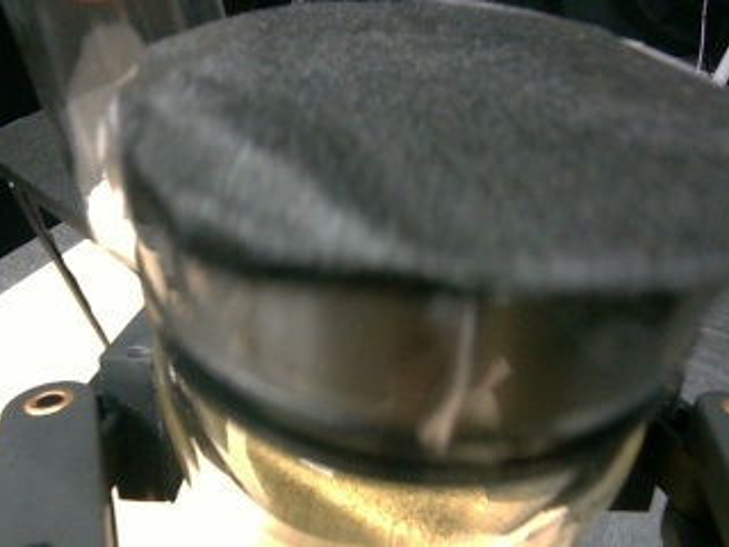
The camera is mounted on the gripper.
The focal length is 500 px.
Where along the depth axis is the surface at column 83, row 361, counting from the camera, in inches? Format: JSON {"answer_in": 15.7}
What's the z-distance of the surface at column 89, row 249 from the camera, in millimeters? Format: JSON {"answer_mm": 493}
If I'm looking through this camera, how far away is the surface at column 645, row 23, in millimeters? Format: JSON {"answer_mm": 1905}
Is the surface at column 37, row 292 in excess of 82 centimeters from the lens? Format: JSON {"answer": false}
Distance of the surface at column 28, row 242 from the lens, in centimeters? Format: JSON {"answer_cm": 130.2}
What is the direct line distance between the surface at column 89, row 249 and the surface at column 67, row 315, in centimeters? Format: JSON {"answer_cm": 8.9}
